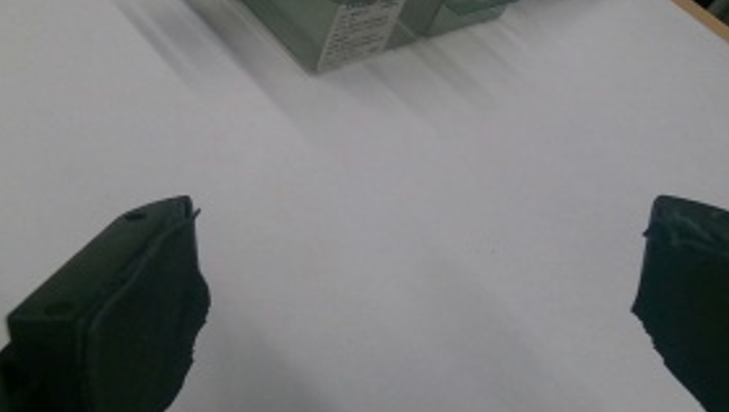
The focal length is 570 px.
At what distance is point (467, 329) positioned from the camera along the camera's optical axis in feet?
0.524

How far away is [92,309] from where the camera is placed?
61 millimetres

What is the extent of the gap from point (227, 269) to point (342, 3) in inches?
3.61

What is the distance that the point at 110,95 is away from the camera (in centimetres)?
16.7

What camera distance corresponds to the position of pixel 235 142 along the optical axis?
173 millimetres

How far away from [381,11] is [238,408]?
13.7cm

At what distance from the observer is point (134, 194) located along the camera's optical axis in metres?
0.150

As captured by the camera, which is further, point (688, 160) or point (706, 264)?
point (688, 160)

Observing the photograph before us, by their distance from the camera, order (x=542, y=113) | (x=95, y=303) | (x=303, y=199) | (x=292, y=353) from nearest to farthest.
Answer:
(x=95, y=303) → (x=292, y=353) → (x=303, y=199) → (x=542, y=113)

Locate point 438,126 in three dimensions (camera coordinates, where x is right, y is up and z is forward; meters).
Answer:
(0.028, 0.030, 0.211)

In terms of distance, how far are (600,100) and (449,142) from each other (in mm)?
101

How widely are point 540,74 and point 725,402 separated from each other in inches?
8.05

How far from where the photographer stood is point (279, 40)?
20.8 cm

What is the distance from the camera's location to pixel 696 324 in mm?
81

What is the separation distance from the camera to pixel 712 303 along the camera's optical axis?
0.077 meters

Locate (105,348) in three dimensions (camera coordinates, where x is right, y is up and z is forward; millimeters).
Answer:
(-29, -16, 63)

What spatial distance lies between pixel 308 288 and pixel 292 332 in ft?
0.044

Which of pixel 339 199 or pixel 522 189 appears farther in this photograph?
pixel 522 189

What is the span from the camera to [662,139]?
260 mm

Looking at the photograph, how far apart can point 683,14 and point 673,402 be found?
296mm

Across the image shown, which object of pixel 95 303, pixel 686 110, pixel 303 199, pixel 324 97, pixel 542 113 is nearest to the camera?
pixel 95 303

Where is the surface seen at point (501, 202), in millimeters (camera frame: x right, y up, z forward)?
(48, 1, 197)

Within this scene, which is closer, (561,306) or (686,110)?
(561,306)
